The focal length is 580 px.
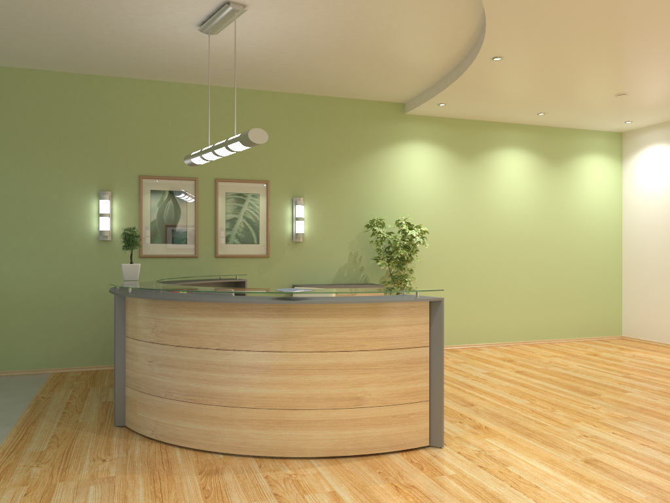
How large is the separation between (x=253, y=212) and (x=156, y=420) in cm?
367

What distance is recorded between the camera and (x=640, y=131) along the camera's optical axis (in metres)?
9.11

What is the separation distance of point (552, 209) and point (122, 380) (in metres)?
6.89

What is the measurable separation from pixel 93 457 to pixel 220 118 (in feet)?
15.1

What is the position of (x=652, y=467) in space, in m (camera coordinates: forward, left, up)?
(3.78, -2.06, -1.41)

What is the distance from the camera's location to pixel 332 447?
393cm

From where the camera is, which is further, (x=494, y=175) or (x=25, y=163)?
(x=494, y=175)

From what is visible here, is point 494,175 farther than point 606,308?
No

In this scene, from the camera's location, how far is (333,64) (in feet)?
21.3

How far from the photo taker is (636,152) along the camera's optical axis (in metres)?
9.16

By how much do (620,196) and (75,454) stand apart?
8716mm

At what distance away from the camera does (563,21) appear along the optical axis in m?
4.91

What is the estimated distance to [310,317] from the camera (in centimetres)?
392

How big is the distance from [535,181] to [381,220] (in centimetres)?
274

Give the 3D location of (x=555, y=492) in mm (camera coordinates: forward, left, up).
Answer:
(3395, -1292, -1407)

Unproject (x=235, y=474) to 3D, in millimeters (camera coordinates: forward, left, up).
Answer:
(3662, 630, -1406)

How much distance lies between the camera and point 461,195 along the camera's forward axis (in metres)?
8.47

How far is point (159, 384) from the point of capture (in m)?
4.26

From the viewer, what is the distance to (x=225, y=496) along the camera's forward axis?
131 inches

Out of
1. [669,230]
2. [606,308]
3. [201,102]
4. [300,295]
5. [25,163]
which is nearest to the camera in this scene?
[300,295]

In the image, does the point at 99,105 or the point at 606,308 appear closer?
the point at 99,105

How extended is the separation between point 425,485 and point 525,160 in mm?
6471

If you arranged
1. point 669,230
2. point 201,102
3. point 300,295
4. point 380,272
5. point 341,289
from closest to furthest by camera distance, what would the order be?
point 341,289 → point 300,295 → point 201,102 → point 380,272 → point 669,230
